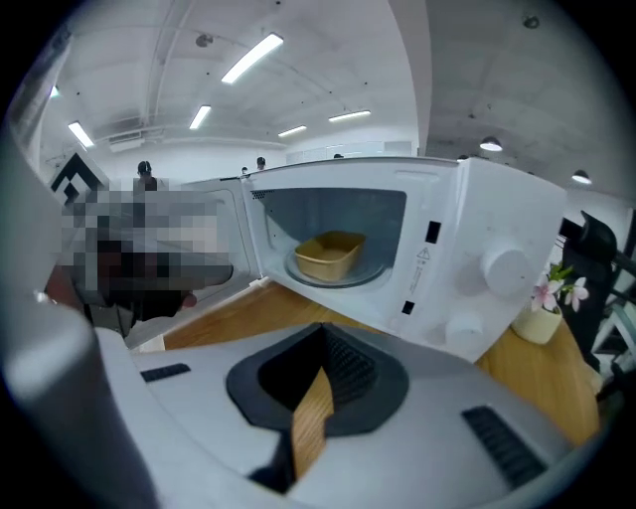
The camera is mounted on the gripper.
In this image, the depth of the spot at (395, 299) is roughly 7 in.
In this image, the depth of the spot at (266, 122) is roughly 178 in.
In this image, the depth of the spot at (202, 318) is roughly 10 in.
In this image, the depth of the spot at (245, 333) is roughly 9 in.
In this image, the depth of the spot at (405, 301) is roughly 7 in.
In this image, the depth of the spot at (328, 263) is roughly 10 in.
